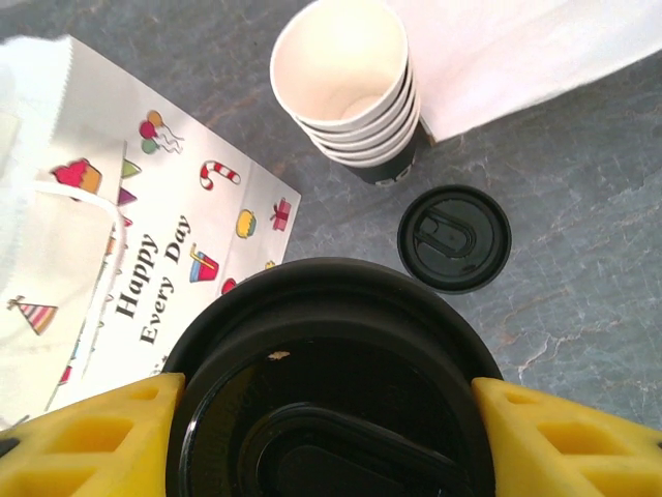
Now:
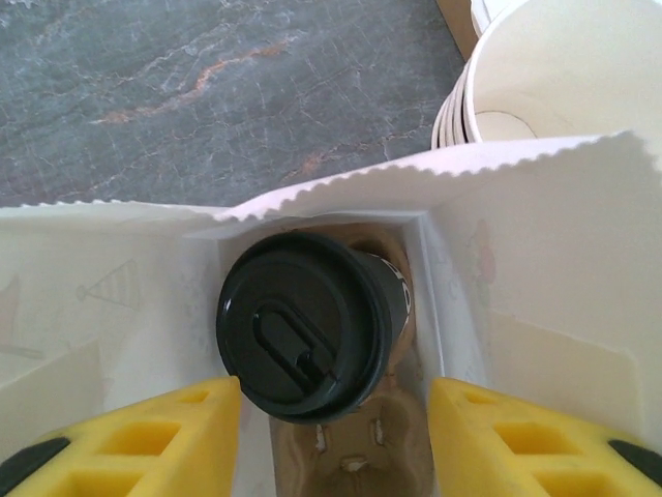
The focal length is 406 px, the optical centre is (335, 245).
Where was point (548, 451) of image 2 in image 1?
on the gripper
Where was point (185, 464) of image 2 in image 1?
on the gripper
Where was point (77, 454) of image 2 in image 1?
on the gripper
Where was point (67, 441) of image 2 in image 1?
on the gripper
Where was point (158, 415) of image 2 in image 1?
on the gripper
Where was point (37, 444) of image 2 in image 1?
on the gripper
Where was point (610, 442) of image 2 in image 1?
on the gripper
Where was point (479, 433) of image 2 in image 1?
on the gripper
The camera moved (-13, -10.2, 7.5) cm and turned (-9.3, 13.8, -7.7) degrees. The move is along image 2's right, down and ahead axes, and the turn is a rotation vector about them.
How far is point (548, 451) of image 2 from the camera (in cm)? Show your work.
Match in image 1: it moves with the camera, so can't triangulate
Depth by eye ≈ 7.0 cm
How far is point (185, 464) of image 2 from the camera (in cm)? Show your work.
Match in image 1: it moves with the camera, so can't triangulate
Depth by eye ≈ 6.1 cm
